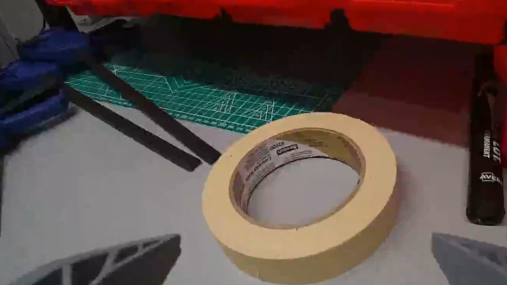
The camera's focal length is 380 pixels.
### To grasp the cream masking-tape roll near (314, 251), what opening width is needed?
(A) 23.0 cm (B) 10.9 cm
(B)

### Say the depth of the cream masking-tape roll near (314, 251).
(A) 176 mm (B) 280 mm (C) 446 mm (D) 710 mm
(A)

